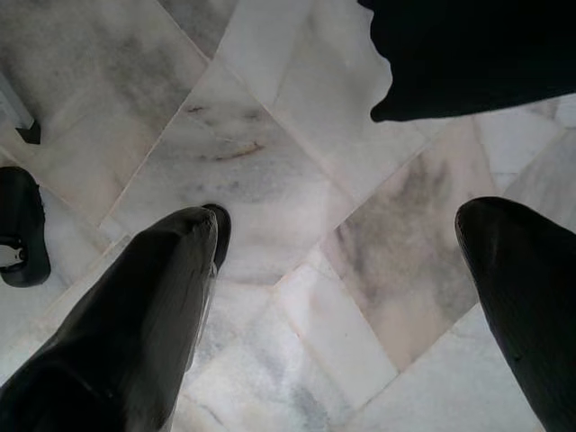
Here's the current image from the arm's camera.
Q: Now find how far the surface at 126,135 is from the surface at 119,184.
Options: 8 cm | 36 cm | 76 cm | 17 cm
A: 8 cm
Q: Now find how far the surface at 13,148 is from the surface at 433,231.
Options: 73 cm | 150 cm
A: 73 cm
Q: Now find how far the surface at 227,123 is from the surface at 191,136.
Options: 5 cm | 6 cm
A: 6 cm
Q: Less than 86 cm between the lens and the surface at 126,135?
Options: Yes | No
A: Yes
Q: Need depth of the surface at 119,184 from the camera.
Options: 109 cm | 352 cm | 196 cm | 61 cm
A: 61 cm
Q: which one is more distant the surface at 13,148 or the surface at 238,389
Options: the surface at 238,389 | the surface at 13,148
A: the surface at 238,389
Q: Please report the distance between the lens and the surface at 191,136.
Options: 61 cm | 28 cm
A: 61 cm
